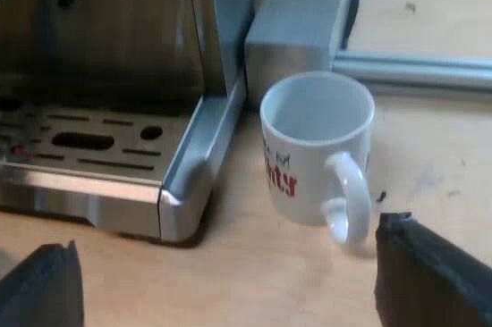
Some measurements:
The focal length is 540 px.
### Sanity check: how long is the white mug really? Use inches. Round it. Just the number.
5

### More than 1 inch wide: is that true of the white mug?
Yes.

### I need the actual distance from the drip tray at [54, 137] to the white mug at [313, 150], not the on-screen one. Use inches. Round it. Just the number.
9

